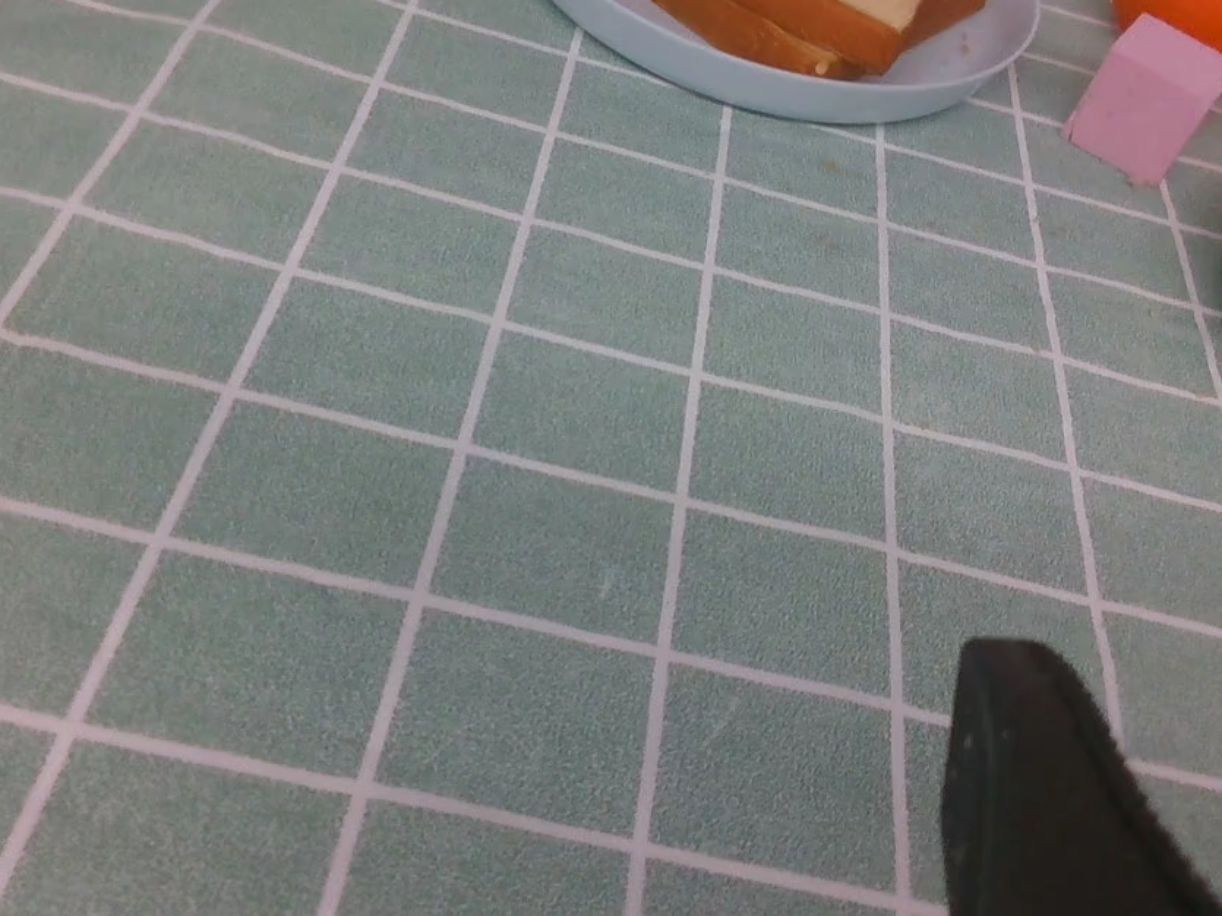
The purple block @ (1162,79): how wide in centimeters? Answer in JSON.

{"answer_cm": 3.3}

What distance is the purple block @ (1162,79) from the camera at in centimeters? Answer in JSON.

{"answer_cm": 38.8}

